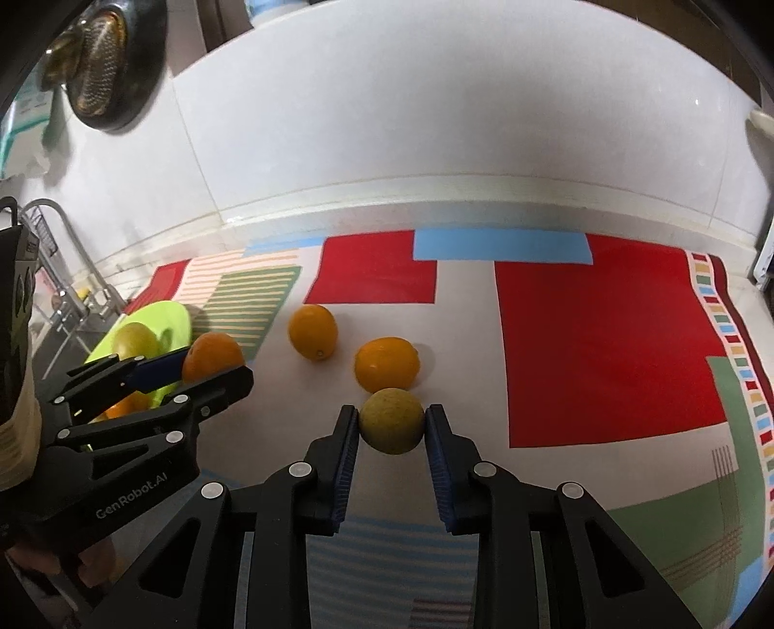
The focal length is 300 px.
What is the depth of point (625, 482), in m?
0.103
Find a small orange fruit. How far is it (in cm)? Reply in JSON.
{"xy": [313, 330], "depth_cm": 17.8}
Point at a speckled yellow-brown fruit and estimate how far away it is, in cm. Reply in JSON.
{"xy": [391, 415], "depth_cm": 10.7}
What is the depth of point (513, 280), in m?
0.213
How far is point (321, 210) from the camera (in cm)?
26.7
